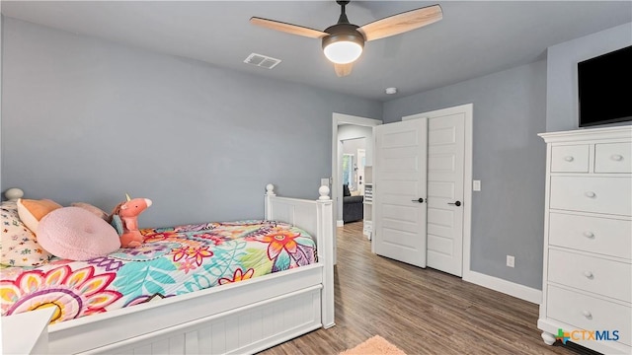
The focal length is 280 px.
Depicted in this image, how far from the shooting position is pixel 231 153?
300 centimetres

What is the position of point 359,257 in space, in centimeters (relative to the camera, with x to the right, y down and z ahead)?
(65, 119, 411)

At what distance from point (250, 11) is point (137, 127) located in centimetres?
147

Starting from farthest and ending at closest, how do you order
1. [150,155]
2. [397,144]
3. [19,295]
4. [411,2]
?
[397,144]
[150,155]
[411,2]
[19,295]

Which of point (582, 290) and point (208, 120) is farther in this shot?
point (208, 120)

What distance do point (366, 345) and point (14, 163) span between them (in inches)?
114

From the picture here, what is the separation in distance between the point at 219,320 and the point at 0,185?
186 cm

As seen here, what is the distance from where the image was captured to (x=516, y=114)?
2896 millimetres

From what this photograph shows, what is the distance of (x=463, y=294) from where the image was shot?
9.53 feet

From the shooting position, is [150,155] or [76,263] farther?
[150,155]

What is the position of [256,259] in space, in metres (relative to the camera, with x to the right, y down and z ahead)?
(-0.42, 0.59, 1.98)

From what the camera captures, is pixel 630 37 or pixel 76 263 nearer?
pixel 76 263

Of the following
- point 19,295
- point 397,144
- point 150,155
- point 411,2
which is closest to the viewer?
point 19,295

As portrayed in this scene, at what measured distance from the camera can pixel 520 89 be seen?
2.86m

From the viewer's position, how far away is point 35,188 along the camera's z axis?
2113mm

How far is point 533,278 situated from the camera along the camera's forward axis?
2762 millimetres

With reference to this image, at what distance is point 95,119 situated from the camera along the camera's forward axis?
2.33 m

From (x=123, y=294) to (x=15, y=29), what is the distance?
2135 millimetres

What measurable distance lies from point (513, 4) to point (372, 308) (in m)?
2.58

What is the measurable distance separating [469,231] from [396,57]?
2.14 m

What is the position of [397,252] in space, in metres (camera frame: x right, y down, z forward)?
(1.14, 1.06, 3.92)

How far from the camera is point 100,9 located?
6.26 feet

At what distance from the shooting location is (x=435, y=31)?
2.14 metres
